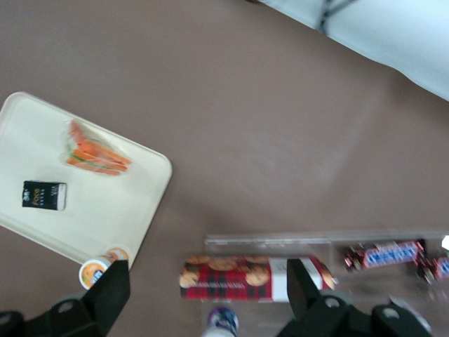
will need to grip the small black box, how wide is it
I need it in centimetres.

Just about 5.0cm.

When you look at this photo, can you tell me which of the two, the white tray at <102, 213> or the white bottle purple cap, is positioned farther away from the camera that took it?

Farther: the white tray

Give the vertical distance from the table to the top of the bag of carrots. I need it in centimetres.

Its top is 8.4cm up.

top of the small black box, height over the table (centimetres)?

Its top is 3.2cm up.

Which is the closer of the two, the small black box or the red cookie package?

The red cookie package.

